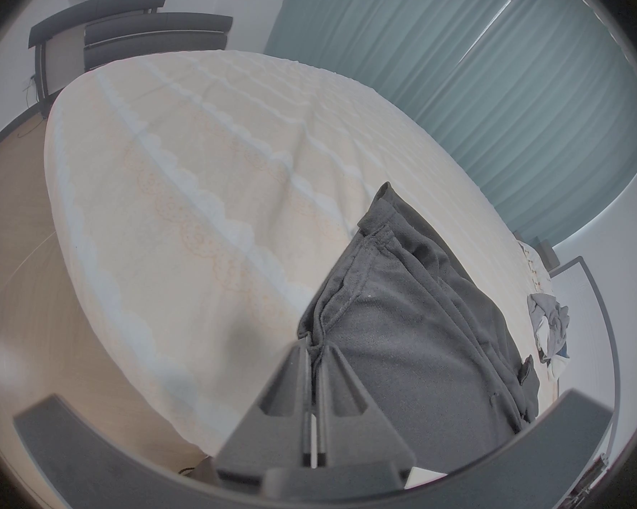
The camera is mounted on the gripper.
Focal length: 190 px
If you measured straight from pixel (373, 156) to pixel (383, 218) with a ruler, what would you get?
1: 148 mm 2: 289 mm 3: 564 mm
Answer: 1
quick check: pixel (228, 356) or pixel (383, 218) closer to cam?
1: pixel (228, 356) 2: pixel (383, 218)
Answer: 1
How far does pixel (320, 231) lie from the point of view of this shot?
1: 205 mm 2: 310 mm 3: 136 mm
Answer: 3
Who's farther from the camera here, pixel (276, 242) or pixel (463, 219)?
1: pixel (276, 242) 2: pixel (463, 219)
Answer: 2
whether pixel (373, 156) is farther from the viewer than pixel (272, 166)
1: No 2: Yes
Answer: 2
